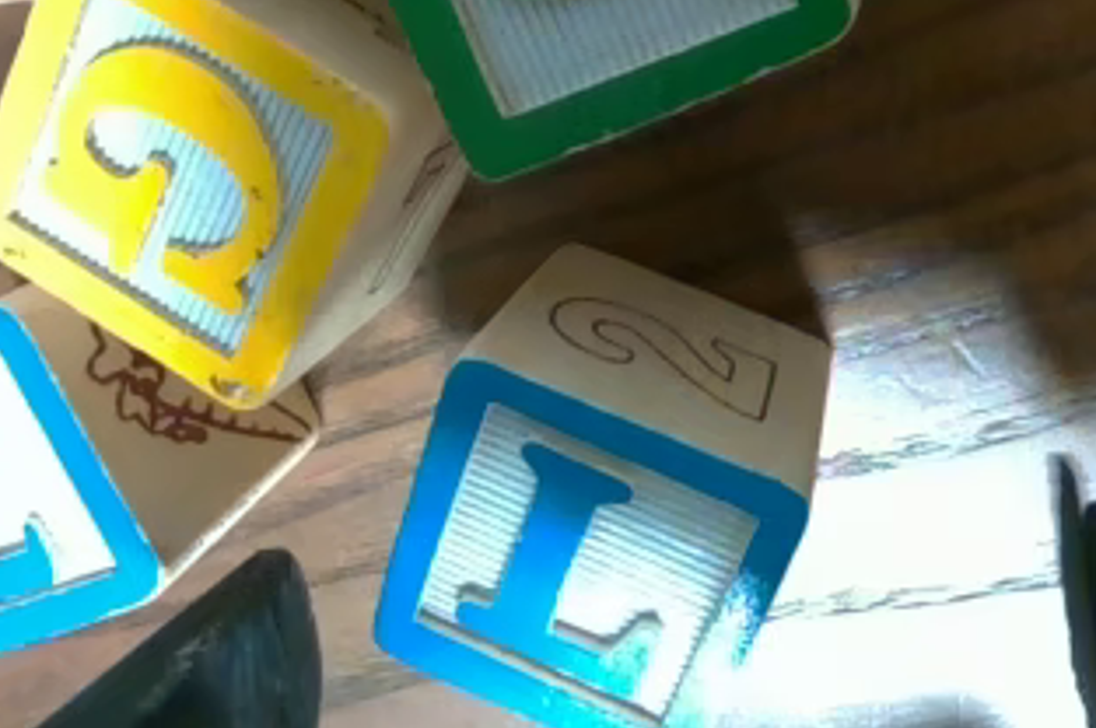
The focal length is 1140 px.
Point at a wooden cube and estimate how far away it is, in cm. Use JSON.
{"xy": [618, 463], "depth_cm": 8.7}
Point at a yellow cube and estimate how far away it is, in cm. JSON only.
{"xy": [222, 169], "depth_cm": 8.8}
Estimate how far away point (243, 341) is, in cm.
9.1
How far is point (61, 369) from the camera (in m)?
0.097
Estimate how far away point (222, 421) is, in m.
0.112
